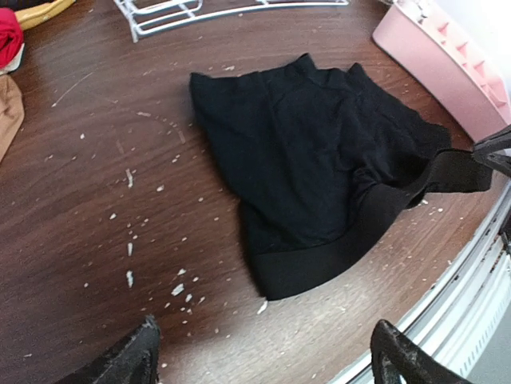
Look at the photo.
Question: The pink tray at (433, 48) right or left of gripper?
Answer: Right

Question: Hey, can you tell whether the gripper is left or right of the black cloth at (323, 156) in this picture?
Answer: Left

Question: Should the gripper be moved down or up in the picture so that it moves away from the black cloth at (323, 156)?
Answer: Down

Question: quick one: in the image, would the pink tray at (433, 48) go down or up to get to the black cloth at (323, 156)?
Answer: Down

